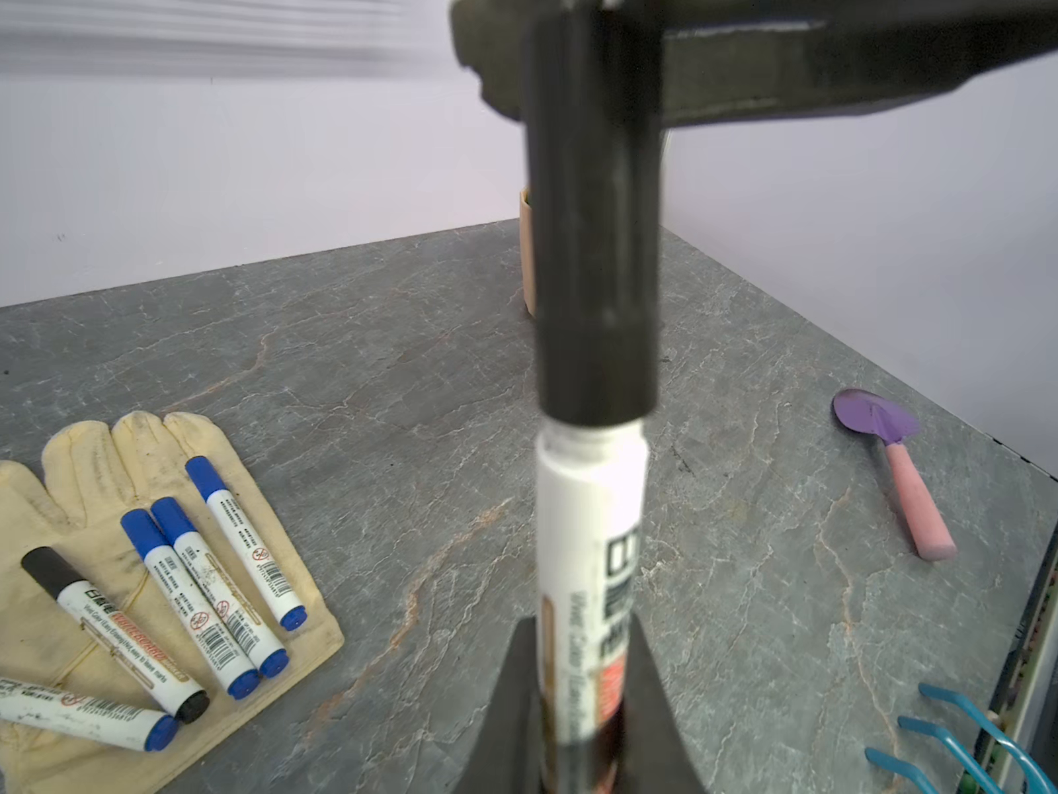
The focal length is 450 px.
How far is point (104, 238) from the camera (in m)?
0.427
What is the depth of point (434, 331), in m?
0.475
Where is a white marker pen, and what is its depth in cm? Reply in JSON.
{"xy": [284, 602], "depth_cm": 25.7}
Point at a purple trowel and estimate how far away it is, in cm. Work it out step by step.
Pixel: (865, 411)
Edge pixels: (860, 390), (955, 551)
Size in pixels = √((955 − 860)² + (551 − 390)²) = 187 px
Physical size ≈ 18.5 cm
Distance = focal length × physical size / size in pixels = 450 × 18.5 / 187 = 44.5 cm
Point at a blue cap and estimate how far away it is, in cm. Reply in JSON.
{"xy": [200, 470], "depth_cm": 30.0}
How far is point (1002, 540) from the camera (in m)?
0.403
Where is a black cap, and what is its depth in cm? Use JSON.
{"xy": [45, 564], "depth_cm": 24.9}
